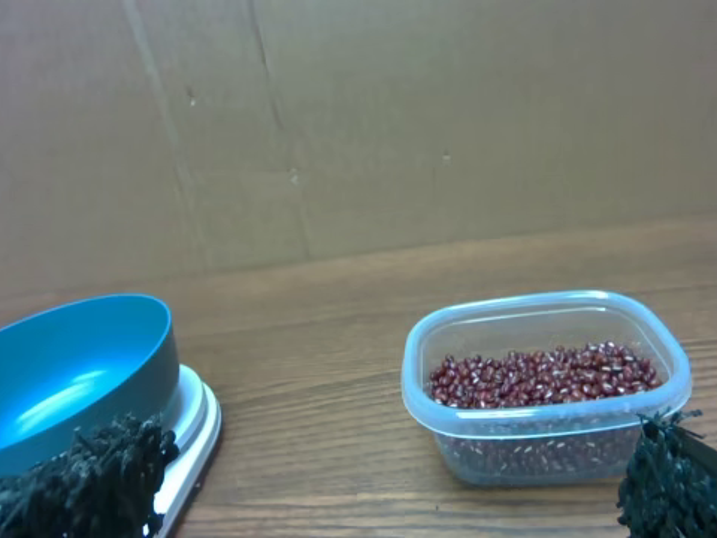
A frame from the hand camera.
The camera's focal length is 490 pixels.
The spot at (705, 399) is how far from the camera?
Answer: 12.2 in
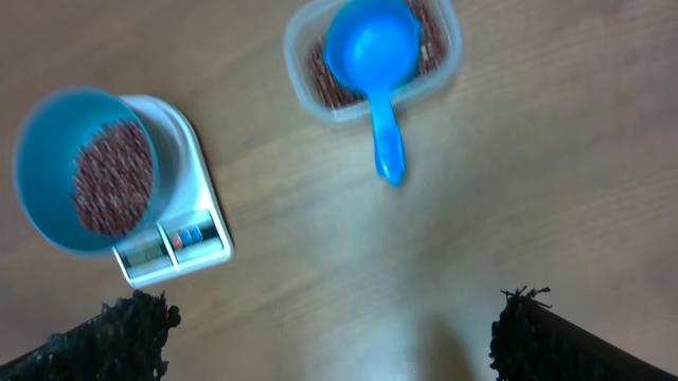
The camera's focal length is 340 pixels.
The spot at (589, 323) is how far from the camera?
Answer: 14.1 in
